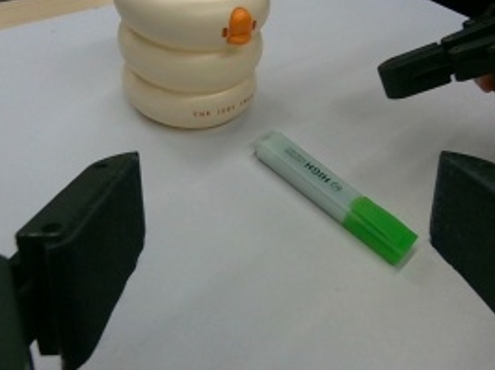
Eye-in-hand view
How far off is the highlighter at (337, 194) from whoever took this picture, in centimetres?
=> 25.4 centimetres
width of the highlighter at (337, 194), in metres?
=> 0.024 metres
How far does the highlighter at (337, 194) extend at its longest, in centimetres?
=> 12.1 centimetres
